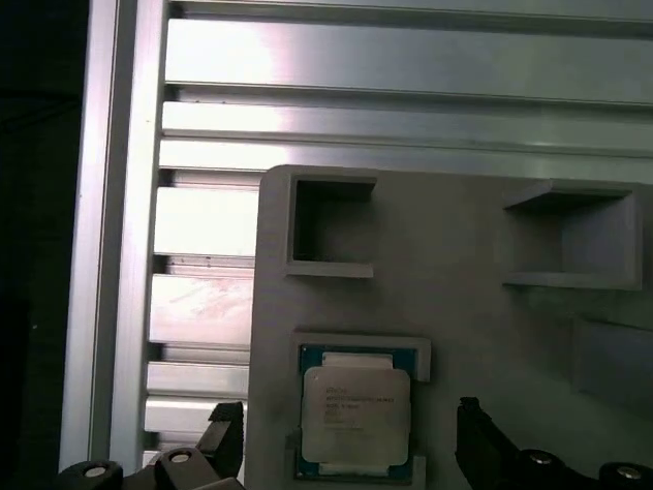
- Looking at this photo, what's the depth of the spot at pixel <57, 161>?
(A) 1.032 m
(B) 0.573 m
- (A) 1.032 m
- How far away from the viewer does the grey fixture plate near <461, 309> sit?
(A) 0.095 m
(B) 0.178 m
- (B) 0.178 m
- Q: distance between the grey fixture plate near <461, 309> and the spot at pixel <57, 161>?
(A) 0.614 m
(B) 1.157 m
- (B) 1.157 m
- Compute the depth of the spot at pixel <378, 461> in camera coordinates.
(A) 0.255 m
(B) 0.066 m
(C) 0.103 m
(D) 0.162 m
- (D) 0.162 m
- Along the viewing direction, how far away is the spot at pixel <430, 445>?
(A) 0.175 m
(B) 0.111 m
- (A) 0.175 m
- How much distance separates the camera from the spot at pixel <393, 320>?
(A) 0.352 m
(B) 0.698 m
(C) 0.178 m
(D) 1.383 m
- (C) 0.178 m
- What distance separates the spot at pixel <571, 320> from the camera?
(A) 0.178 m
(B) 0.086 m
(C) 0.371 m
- (A) 0.178 m
